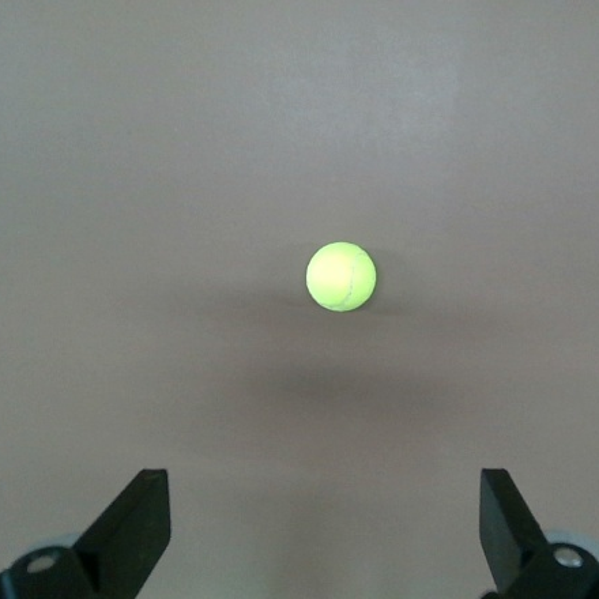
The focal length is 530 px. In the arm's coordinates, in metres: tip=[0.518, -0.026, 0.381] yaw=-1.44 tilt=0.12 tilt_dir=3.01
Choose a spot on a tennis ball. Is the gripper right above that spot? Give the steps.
Tennis ball: pixel (342, 272)
Where the gripper would land: (359, 272)
Offset right in the image ≈ -0.015 m
Offset up in the image ≈ 0.001 m
Image right, in the arm's axes = (cos(yaw), sin(yaw)) = (cos(-1.44), sin(-1.44)) = (0.130, -0.991)
Image up, in the arm's axes = (-sin(yaw), cos(yaw)) = (0.991, 0.130)
Move = offset right × image right + offset up × image up = -0.015 × (0.130, -0.991) + 0.001 × (0.991, 0.130) = (-0.001, 0.015) m
Target = tip + move = (0.518, -0.026) + (-0.001, 0.015) = (0.517, -0.011) m
Distance to move = √((-0.001)² + 0.015²) = 0.015 m
Lined up (within 0.02 m)? 0.015 < 0.02, so yes
